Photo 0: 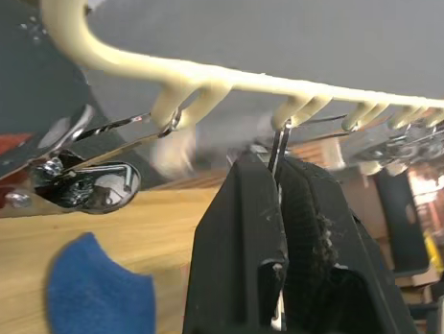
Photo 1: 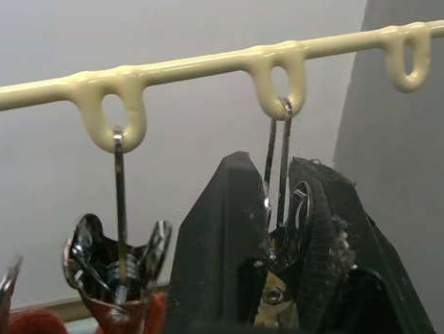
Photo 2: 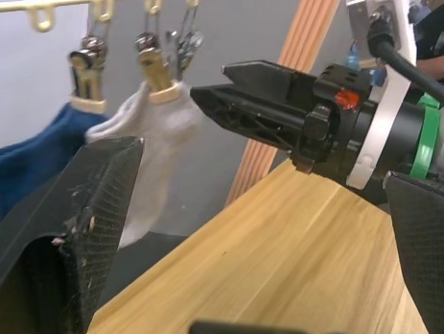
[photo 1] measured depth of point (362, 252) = 7 cm
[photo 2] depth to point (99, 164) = 8 cm
